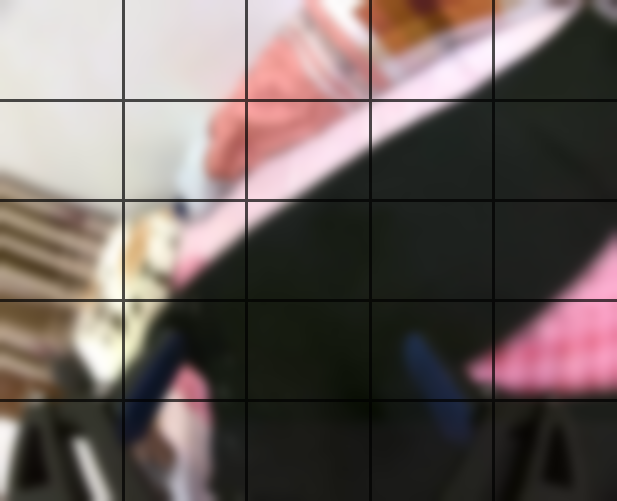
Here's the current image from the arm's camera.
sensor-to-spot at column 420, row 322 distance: 17.5 cm
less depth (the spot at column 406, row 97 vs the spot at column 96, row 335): the spot at column 406, row 97
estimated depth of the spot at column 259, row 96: 37.4 cm
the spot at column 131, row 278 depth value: 56.8 cm
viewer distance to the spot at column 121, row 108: 47.2 cm
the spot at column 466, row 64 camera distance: 22.4 cm
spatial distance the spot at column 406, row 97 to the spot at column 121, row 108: 62.7 cm
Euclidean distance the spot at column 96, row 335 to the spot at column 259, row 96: 73.5 cm
